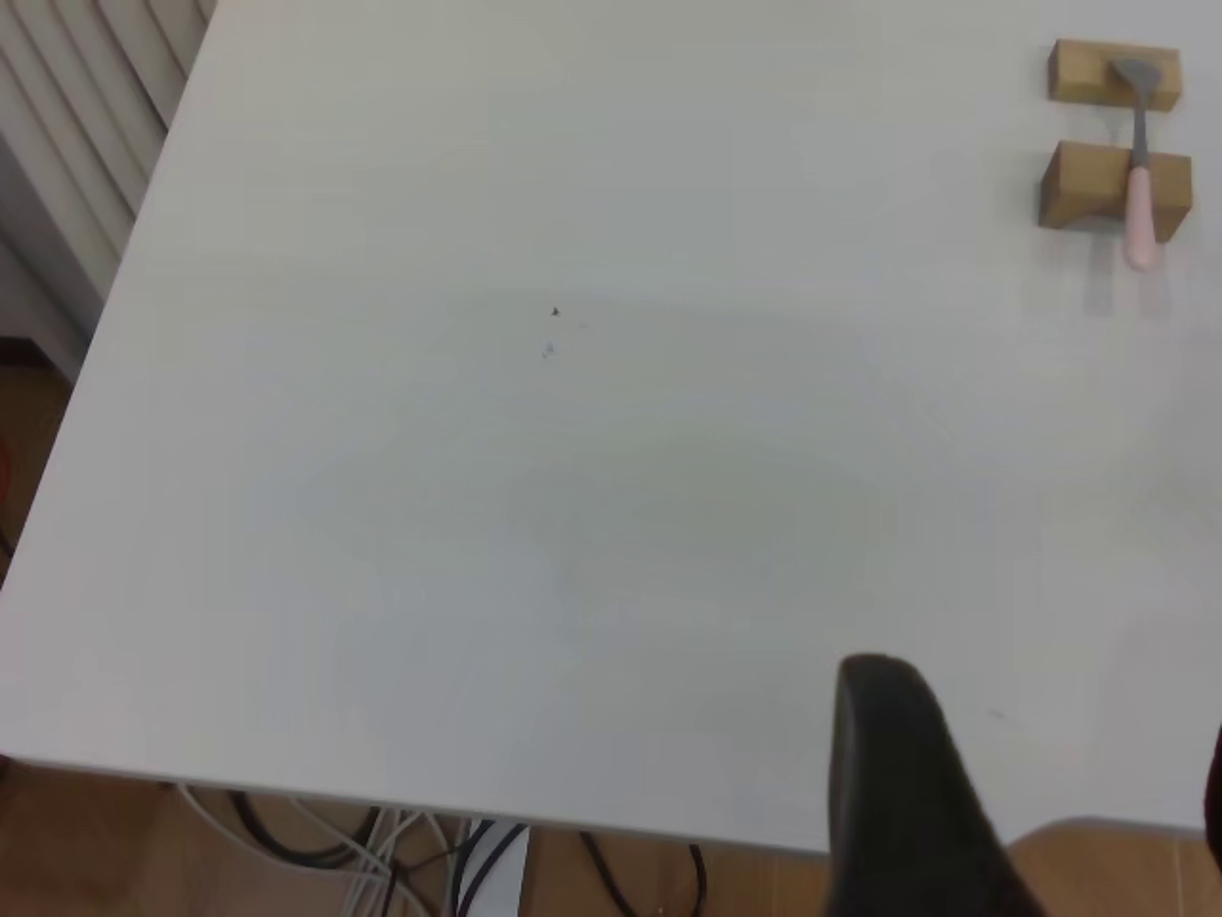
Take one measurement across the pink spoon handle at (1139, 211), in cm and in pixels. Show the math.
Physical span ≈ 4.8 cm
Endpoints: (1139, 167), (1139, 270)
Span in pixels = 270 − 167 = 103 px
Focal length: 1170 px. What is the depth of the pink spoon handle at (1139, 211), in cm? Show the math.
Depth = focal length × physical span / span in pixels = 1170 × 4.8 / 103 = 54.5 cm
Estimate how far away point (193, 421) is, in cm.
53.6
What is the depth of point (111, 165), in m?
0.80
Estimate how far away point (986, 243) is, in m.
0.56
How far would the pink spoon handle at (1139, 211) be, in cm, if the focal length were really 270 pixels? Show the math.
Depth = focal length × physical span / span in pixels = 270 × 4.8 / 103 = 12.6 cm
